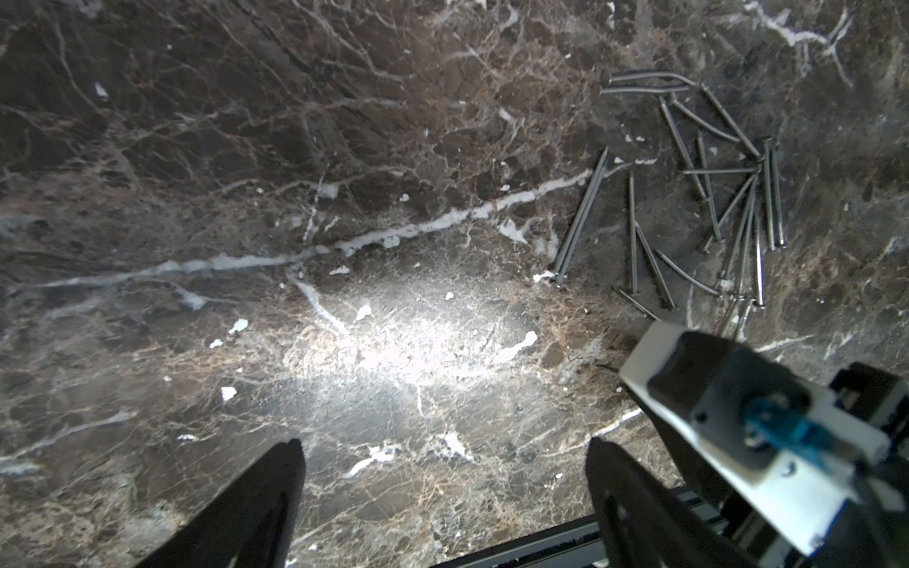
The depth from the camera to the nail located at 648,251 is 20.8 centimetres.
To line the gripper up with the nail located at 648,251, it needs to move 13.2 centimetres right.
